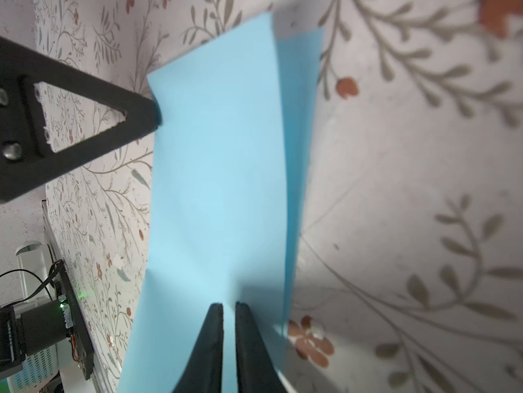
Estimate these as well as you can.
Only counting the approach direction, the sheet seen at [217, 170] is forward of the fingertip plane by 1.1 in.
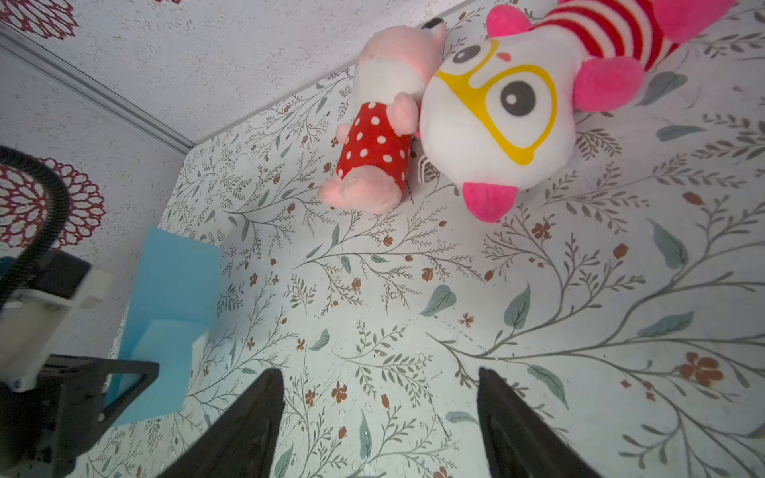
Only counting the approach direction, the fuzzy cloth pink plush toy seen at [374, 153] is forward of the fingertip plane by 7.1 in.
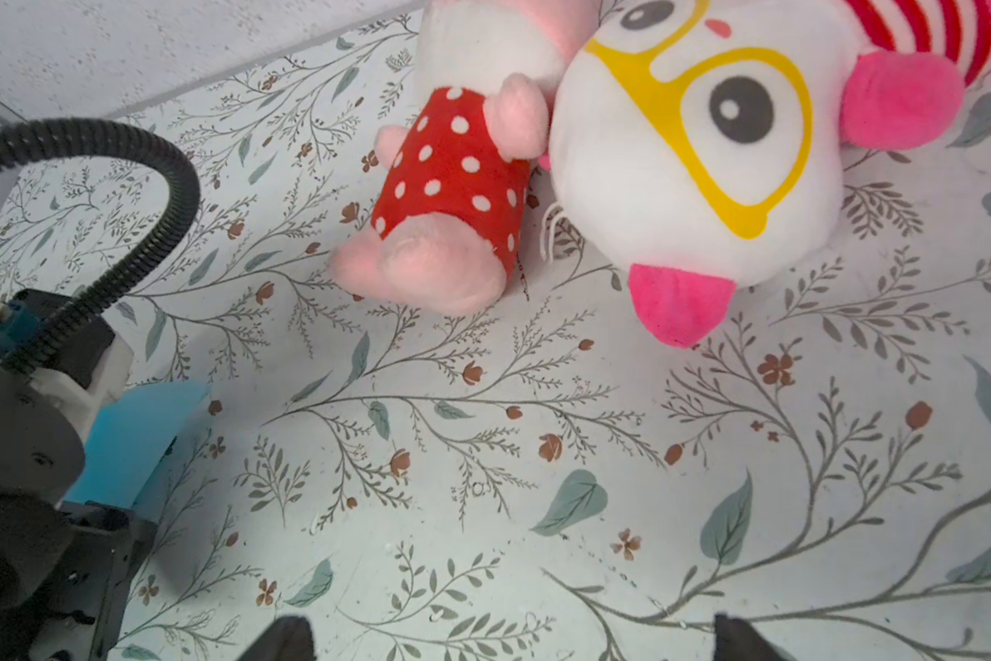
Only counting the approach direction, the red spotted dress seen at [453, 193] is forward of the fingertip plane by 7.0 in.
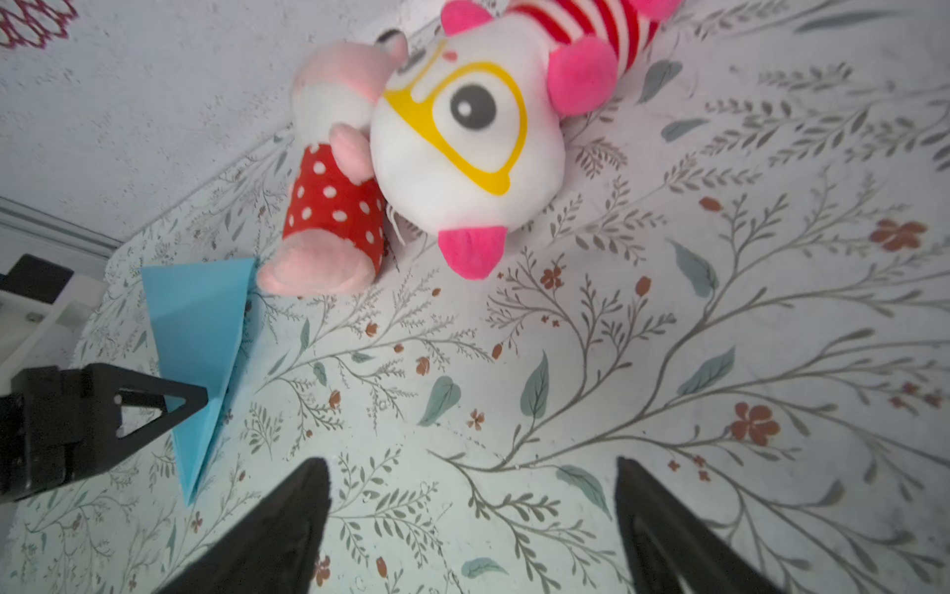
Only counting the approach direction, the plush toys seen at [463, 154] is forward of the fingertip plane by 4.2 in.
